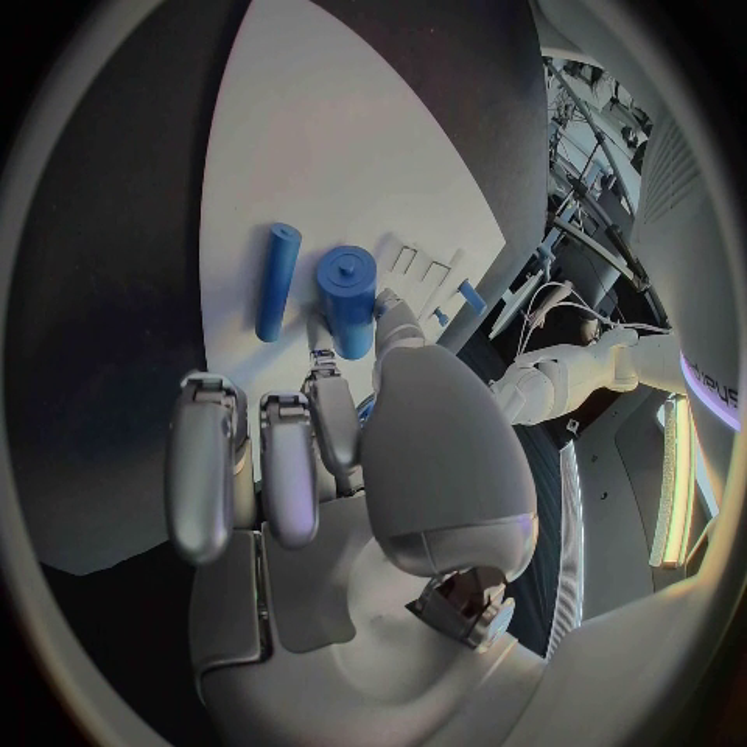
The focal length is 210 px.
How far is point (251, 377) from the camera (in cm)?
13.5
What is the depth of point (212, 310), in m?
0.08
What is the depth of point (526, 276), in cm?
122.1
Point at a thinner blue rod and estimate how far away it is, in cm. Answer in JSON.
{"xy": [276, 279], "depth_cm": 8.2}
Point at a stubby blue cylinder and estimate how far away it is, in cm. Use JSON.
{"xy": [347, 294], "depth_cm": 10.3}
